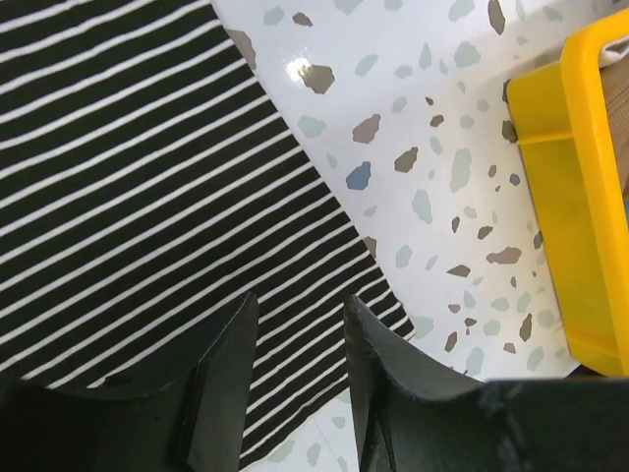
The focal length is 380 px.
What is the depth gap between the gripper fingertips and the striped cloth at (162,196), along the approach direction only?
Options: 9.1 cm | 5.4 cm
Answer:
5.4 cm
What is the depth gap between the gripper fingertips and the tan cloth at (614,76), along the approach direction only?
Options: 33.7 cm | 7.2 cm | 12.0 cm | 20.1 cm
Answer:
12.0 cm
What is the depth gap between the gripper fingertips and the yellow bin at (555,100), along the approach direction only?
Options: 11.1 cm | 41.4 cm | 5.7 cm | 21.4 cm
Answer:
11.1 cm
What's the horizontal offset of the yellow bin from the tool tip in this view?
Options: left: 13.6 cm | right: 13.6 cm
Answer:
right: 13.6 cm
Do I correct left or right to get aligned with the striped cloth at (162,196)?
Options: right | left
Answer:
left
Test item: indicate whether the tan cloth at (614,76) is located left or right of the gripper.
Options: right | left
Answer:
right
